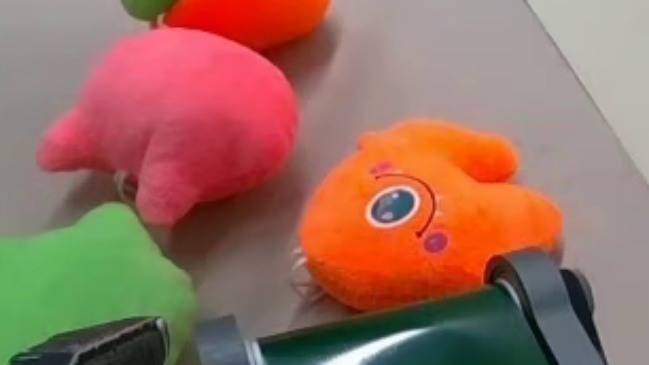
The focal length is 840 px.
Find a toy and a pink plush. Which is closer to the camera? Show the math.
Toy: pixel (1, 293), depth ≈ 27.9 cm
Pink plush: pixel (185, 111), depth ≈ 32.3 cm
Compare the depths: 27.9 < 32.3
Closer: toy
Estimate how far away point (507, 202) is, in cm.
32.2
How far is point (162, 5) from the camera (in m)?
0.364
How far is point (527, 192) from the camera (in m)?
0.333
